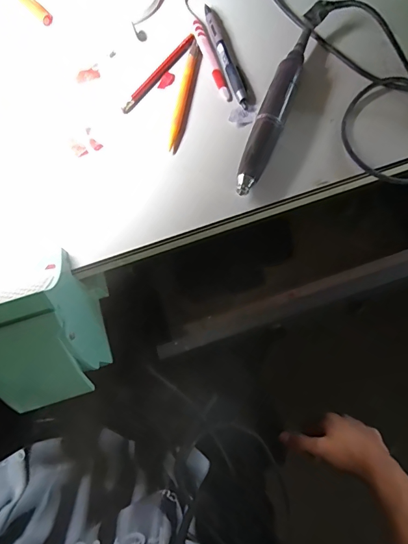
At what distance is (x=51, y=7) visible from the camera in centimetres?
43.5

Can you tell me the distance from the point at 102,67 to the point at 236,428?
0.408 meters

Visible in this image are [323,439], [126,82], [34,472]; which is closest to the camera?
[34,472]

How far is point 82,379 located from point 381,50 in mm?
421

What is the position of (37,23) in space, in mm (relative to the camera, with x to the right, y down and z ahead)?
(-182, -271, 428)

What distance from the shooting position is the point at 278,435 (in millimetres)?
555

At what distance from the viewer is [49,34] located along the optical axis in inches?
16.85

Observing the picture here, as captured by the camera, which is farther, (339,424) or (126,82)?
(339,424)

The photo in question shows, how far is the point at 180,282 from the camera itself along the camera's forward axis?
0.503 metres

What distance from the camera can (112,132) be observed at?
0.393 meters

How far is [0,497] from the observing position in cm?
35.7

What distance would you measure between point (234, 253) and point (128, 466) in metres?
0.287

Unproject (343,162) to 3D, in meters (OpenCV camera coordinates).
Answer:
(0.132, -0.104, 0.372)

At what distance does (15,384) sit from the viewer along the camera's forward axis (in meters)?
0.312

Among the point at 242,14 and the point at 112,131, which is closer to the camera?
the point at 112,131

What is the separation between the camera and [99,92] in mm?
411

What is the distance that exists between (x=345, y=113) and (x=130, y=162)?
216 mm

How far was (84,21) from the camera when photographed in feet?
1.401

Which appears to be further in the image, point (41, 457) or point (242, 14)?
point (242, 14)

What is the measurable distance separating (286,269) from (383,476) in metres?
0.269

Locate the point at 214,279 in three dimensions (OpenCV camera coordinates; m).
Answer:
(0.013, 0.010, 0.516)

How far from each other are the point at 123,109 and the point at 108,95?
0.029 metres

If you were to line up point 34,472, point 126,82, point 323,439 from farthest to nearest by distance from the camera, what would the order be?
point 323,439 → point 126,82 → point 34,472
